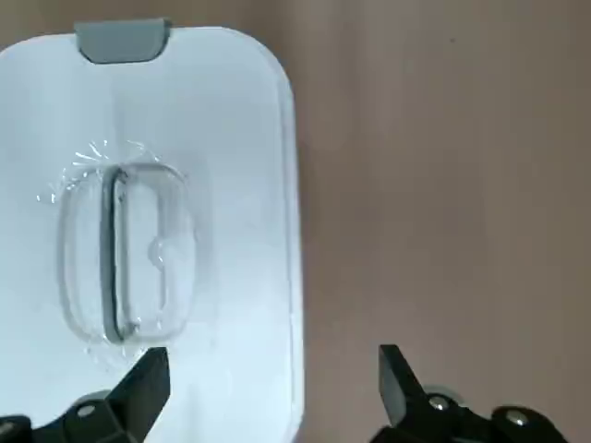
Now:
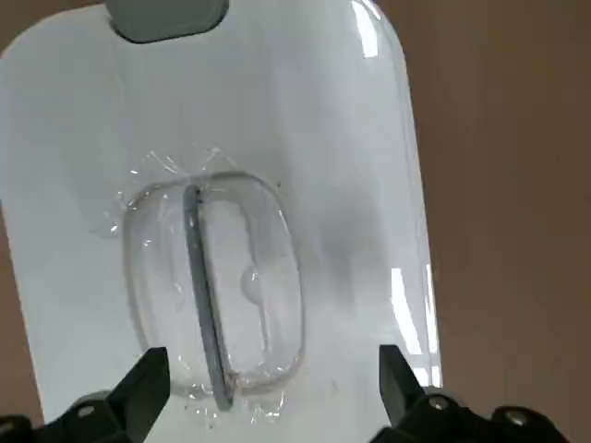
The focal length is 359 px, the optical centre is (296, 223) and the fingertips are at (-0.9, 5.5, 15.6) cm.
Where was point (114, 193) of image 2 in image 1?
[59, 170]
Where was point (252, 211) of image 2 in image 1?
[166, 196]
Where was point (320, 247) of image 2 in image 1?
[213, 230]
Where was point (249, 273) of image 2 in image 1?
[156, 244]
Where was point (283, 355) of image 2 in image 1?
[175, 314]
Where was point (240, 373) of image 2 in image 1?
[139, 324]
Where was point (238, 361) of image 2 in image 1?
[139, 314]
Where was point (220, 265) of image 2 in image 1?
[133, 235]
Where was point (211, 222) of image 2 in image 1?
[131, 200]
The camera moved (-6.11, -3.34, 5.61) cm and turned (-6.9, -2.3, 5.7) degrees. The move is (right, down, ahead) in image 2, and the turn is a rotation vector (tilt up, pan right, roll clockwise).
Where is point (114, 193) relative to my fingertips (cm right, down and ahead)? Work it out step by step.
Match in image 1: (59, 170)
Lens distortion: small
Corrected for the turn = (59, 170) rotated by (6.9, 2.3, -5.7) degrees = (68, 150)
Parallax in x = 68 - 114 = -46 px
Pixels from centre = 68 - 296 = -228 px
Depth = (focal length × move right - pixels from centre × move ahead) / parallax = (359 × (-6.11) - (-228) × 5.61) / (-46) = (-2193.49 - (-1279.08)) / (-46) = -914.41 / (-46) = 19.9 cm
Right of the camera ≈ -10.3 cm
Down from the camera ≈ -1.7 cm
From the fingertips = (right, down, depth) - fingertips = (-10.3, -1.7, 19.9) - (-0.9, 5.5, 15.6) = (-9.4, -7.2, 4.3) cm
If I closed now, would that point be between the fingertips? no
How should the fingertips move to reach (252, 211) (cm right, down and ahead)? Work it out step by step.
Match in image 1: (166, 196)
Lens distortion: small
Corrected for the turn = (166, 196) rotated by (6.9, 2.3, -5.7) degrees = (176, 165)
Parallax in x = 176 - 252 = -76 px
Pixels from centre = 176 - 296 = -120 px
Depth = (focal length × move right - pixels from centre × move ahead) / parallax = (359 × (-6.11) - (-120) × 5.61) / (-76) = (-2193.49 - (-673.2)) / (-76) = -1520.29 / (-76) = 20.0 cm
Right of the camera = (x - centre x) × depth / focal length = (252 - 296) × 20.0 / 359 = -2.5 cm
Down from the camera = (y - centre y) × depth / focal length = (211 - 223) × 20.0 / 359 = -0.7 cm
From the fingertips = (right, down, depth) - fingertips = (-2.5, -0.7, 20.0) - (-0.9, 5.5, 15.6) = (-1.6, -6.2, 4.4) cm
If I closed now, would that point be between the fingertips? no
